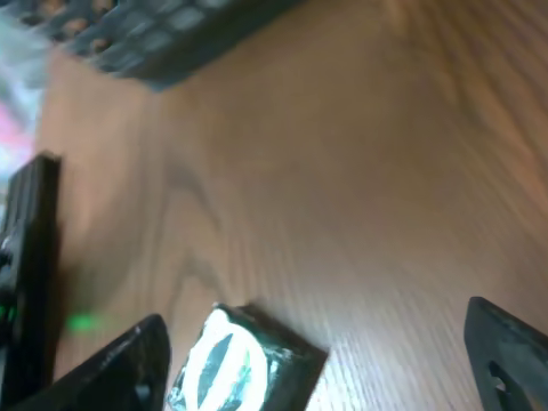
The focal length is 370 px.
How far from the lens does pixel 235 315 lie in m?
0.217

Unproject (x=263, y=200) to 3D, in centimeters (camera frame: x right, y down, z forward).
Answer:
(-0.7, -0.4, 27.0)

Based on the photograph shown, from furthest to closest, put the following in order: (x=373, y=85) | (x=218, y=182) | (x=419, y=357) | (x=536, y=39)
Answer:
1. (x=218, y=182)
2. (x=373, y=85)
3. (x=536, y=39)
4. (x=419, y=357)

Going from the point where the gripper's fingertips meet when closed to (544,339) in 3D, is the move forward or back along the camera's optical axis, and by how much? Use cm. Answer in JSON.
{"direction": "back", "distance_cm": 2.7}

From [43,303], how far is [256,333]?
0.260 metres

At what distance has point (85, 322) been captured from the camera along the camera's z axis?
0.325 metres

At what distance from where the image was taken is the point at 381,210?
216 mm

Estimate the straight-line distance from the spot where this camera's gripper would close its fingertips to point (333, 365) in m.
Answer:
0.117

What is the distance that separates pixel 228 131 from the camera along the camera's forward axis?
322 mm

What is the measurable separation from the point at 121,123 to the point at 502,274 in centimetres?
39.9

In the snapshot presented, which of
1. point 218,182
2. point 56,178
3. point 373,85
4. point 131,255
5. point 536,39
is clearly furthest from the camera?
point 56,178

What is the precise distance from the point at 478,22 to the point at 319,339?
0.738ft

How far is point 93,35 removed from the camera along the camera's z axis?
332 millimetres

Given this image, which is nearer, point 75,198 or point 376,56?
point 376,56

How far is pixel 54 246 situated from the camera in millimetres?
401

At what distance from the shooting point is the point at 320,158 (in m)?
0.257

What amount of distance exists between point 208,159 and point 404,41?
0.180m

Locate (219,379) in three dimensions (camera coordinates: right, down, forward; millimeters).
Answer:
(-28, 93, 201)

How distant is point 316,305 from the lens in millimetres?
216

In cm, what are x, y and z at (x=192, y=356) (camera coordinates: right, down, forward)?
(-4.6, 8.7, 21.8)

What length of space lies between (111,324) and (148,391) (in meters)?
0.246

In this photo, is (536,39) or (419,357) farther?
(536,39)

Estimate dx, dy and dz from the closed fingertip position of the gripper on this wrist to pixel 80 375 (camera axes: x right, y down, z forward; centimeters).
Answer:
(-4.3, -0.4, -2.5)

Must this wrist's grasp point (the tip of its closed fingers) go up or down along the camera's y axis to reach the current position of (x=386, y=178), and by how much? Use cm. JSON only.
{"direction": "up", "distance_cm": 5.1}

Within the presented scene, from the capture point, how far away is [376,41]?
0.271 m

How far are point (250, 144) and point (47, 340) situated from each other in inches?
9.89

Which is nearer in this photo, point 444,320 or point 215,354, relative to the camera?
point 444,320
